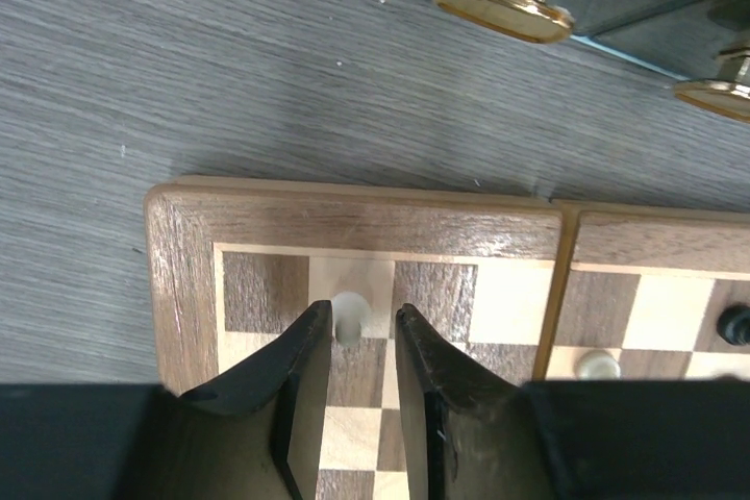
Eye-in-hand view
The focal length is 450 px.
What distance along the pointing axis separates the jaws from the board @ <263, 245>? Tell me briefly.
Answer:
0.021 m more.
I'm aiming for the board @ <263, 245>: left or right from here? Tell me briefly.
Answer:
Left for the board @ <263, 245>.
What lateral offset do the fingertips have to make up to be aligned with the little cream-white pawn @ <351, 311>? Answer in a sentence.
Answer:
It's 0.003 m to the left.
